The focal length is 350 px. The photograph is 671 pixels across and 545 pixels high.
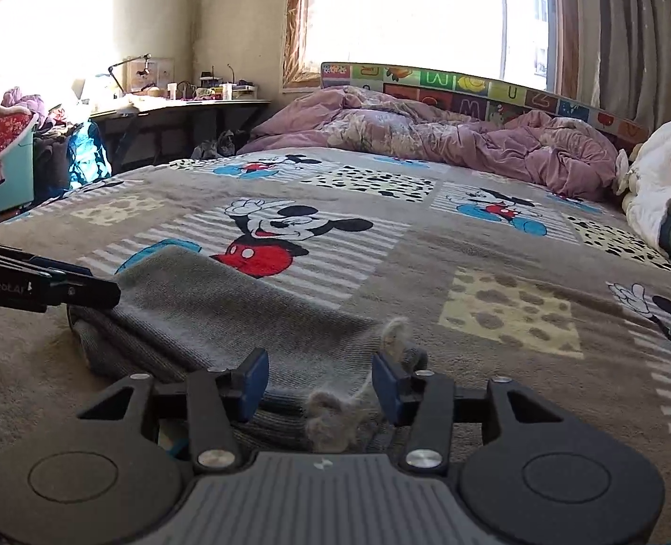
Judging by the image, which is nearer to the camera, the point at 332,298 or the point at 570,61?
the point at 332,298

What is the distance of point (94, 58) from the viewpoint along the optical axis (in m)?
1.252

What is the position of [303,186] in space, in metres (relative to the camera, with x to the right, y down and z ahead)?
(-0.066, -0.178, 0.714)

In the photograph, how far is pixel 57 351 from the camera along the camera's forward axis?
199 millimetres

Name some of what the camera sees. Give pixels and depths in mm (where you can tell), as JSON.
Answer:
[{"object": "teal bin", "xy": [17, 178]}, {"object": "desk", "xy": [174, 110], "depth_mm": 1284}]

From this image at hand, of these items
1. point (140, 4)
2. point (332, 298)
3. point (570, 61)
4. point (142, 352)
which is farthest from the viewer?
point (140, 4)

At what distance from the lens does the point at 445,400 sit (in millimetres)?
78

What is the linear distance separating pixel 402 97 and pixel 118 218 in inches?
59.02

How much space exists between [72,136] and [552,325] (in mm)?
1440

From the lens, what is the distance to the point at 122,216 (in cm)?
48.8

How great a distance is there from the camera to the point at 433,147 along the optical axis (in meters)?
1.261

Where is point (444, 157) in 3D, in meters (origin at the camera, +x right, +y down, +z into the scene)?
(0.415, -0.435, 1.246)

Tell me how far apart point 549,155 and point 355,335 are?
134.1 centimetres

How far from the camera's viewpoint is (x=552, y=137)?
1.180 m

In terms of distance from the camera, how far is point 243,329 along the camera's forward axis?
188 mm

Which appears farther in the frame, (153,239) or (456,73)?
(456,73)

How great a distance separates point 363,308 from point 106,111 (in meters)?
1.457

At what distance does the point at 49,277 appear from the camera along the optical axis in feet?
0.440
